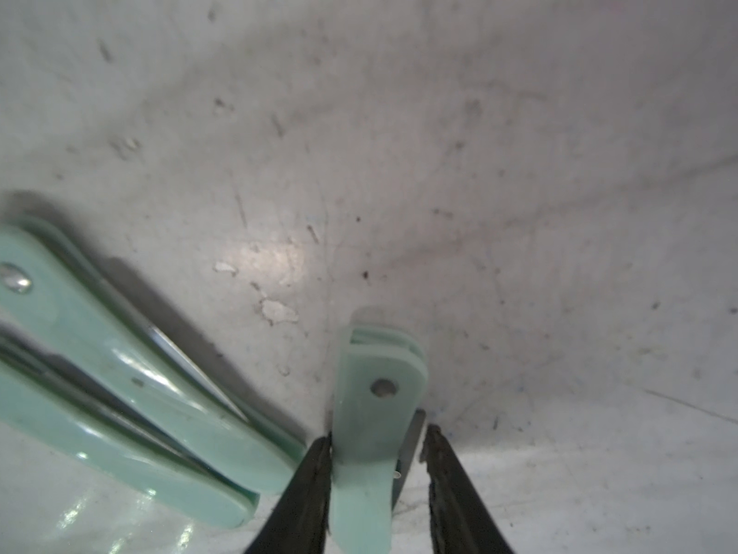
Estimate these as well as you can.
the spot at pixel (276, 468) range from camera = 0.095 metres
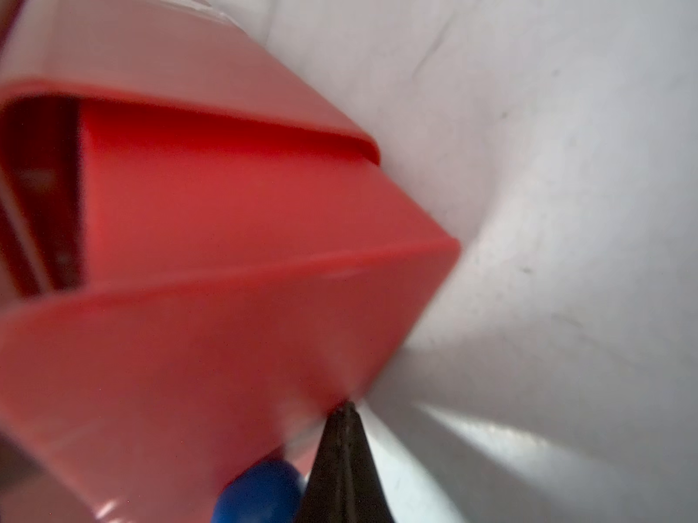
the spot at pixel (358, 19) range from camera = 0.076 metres
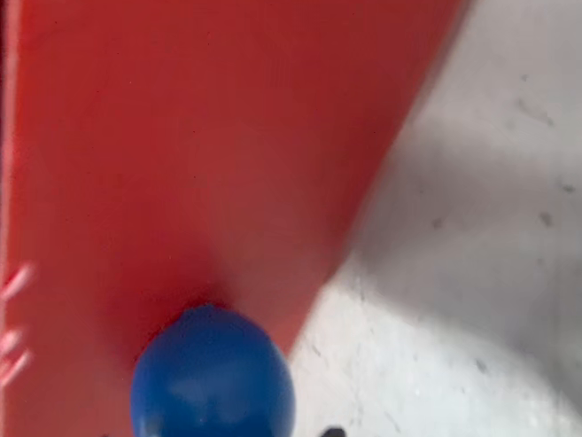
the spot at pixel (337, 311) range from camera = 0.145 metres
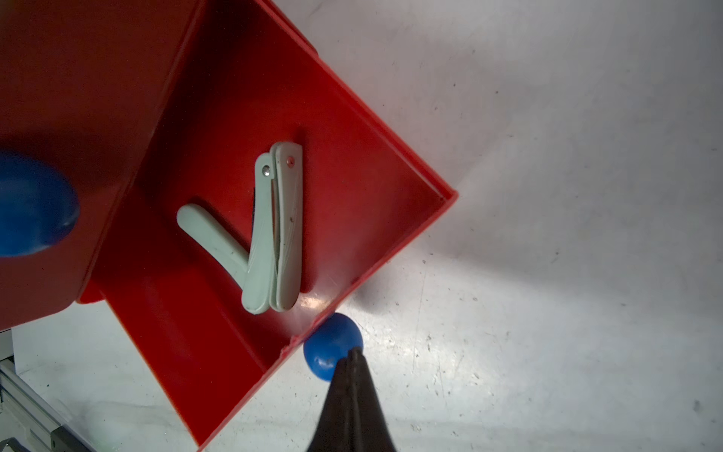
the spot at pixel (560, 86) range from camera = 0.114 metres
